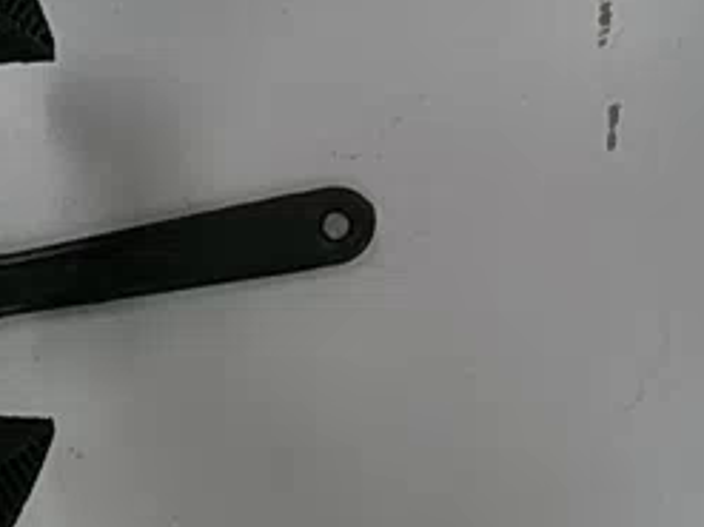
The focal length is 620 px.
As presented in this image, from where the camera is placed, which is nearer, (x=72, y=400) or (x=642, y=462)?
(x=72, y=400)

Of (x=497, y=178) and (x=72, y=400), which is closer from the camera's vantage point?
(x=72, y=400)

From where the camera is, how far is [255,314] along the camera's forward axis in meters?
0.205

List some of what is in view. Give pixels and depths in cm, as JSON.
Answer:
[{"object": "adjustable wrench", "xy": [149, 260], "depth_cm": 18.9}]

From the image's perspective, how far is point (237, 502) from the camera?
206mm

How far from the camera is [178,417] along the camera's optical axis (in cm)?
20.1

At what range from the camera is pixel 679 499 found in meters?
0.237

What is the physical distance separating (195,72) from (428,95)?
0.260 feet

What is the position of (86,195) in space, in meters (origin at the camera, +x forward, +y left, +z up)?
(0.192, 0.086, 0.022)

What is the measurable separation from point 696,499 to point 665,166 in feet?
0.394

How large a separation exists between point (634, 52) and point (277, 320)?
6.19 inches

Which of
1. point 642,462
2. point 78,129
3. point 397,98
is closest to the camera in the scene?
point 78,129

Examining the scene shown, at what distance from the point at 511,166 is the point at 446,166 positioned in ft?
0.077

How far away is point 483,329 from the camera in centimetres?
22.0

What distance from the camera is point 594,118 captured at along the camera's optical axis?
0.739 feet

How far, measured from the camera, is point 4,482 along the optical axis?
140 mm

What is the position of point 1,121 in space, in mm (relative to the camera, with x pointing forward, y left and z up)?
(186, 113, 46)

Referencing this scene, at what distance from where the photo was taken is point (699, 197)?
23.4 centimetres
